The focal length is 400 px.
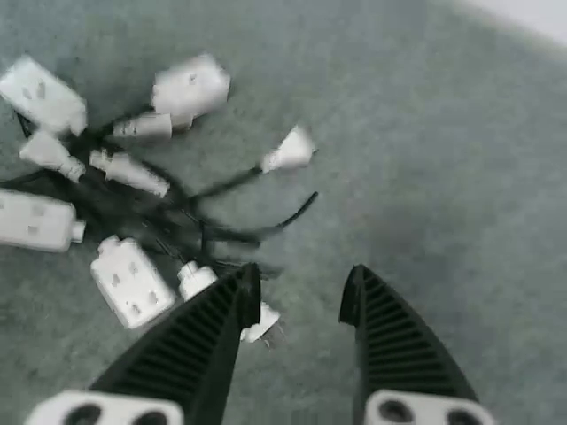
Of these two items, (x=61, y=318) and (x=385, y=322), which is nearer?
(x=385, y=322)

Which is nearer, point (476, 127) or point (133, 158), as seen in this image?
point (133, 158)

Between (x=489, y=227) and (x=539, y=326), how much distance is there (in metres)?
0.085

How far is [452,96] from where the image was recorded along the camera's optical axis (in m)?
0.369

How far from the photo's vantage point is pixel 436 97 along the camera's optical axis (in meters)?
0.365

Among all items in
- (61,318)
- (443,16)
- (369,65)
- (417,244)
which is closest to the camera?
(61,318)

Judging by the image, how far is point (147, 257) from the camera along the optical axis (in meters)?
0.269

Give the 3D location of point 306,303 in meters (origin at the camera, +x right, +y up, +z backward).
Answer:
(0.009, -0.064, -0.282)

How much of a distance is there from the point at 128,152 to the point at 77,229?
2.57 inches

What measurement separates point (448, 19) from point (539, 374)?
0.330 meters

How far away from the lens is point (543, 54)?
413 mm

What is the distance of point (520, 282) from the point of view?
322 mm

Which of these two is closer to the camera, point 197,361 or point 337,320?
point 197,361

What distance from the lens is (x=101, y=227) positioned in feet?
0.866

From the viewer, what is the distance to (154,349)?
0.291 ft

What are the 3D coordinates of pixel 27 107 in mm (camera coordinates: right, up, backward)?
(-174, 69, -262)

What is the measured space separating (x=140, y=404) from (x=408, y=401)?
0.049 m

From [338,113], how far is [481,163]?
0.134 meters

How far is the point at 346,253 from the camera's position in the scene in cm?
29.9

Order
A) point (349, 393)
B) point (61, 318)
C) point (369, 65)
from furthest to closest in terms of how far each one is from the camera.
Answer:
point (369, 65) → point (349, 393) → point (61, 318)

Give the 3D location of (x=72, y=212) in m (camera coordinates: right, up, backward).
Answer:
(-0.139, 0.000, -0.253)

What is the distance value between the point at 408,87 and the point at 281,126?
5.06 inches

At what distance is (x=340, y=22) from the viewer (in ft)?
1.208
